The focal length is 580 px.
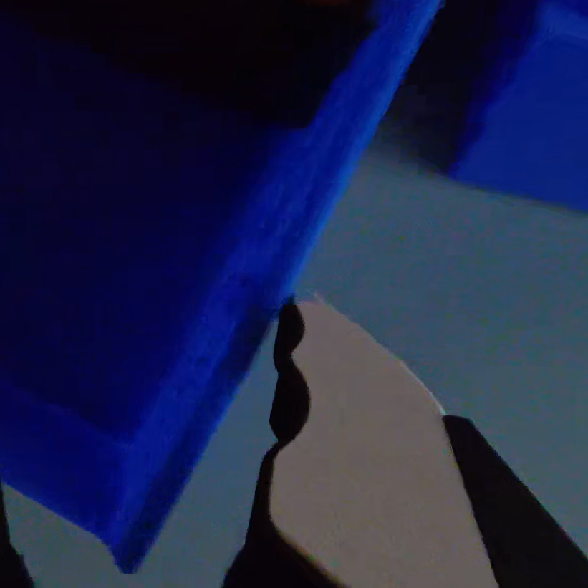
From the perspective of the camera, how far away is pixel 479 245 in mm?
236

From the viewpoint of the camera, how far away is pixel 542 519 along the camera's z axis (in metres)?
0.08

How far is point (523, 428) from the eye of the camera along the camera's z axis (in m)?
0.23

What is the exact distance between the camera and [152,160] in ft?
0.74

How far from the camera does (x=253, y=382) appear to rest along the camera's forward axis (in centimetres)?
21.9

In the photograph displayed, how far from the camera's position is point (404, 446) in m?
0.09
